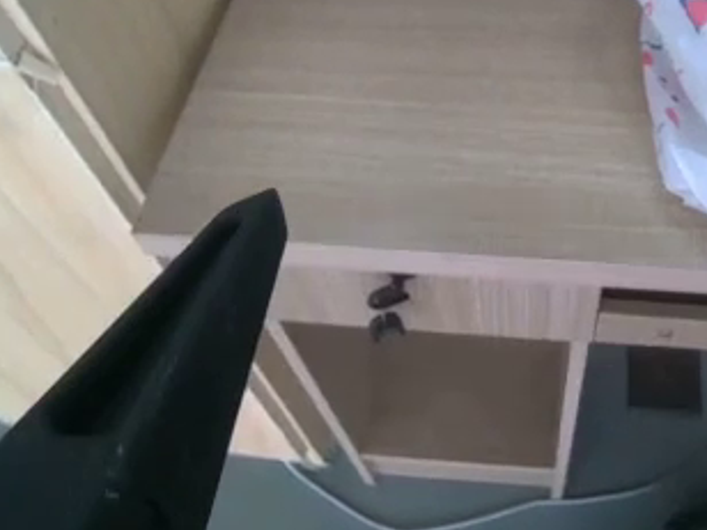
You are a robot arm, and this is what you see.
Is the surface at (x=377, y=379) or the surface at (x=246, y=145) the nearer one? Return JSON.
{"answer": "surface at (x=246, y=145)"}
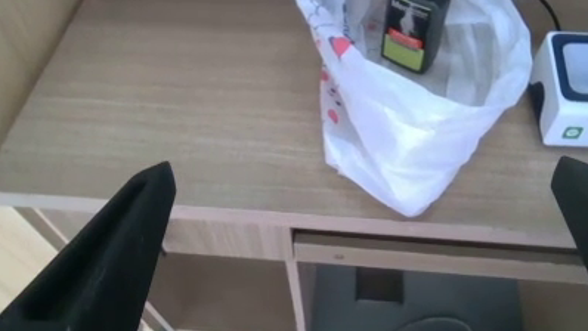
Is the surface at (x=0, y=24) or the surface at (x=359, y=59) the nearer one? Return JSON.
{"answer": "surface at (x=359, y=59)"}
